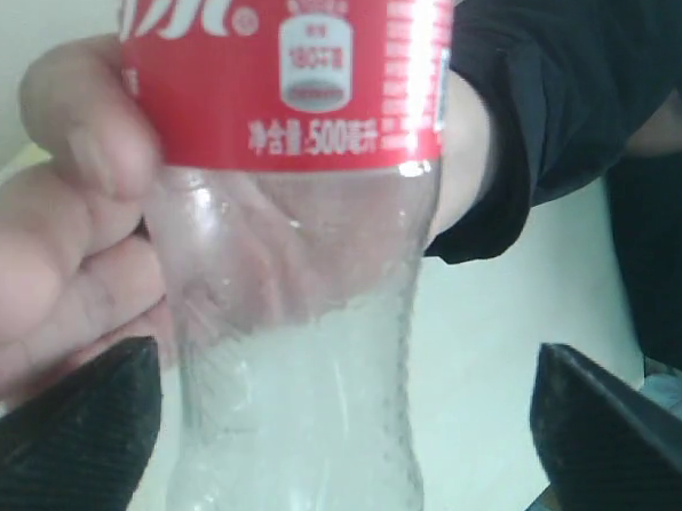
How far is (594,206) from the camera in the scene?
567 millimetres

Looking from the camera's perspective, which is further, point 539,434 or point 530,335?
point 530,335

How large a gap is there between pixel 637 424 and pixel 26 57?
0.248m

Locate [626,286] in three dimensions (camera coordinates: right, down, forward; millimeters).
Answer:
(321, 34, 638)

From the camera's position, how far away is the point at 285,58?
88 mm

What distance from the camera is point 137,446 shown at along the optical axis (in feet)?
0.359

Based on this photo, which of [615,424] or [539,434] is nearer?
[615,424]

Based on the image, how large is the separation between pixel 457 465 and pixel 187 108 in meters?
0.418

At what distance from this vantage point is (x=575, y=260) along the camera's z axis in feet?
1.799

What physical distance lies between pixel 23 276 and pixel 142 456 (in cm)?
4.8

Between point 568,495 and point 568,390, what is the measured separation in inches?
0.77

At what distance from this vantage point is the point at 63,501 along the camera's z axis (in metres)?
0.084

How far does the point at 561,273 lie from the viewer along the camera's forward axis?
1.749ft

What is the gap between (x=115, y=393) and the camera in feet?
0.325

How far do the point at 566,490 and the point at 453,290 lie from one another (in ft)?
1.051

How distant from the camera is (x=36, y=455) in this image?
0.077m

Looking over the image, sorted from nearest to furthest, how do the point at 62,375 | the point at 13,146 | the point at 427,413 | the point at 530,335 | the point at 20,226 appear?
1. the point at 20,226
2. the point at 62,375
3. the point at 13,146
4. the point at 427,413
5. the point at 530,335

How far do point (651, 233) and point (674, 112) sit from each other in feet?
0.433

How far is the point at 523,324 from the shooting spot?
0.495 meters

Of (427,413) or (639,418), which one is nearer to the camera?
(639,418)

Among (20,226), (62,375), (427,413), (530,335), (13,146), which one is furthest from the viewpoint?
(530,335)

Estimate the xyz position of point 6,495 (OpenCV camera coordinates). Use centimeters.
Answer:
(-4.0, 2.9, 7.0)

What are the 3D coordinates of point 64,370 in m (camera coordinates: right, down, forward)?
(-0.053, 0.022, 0.111)
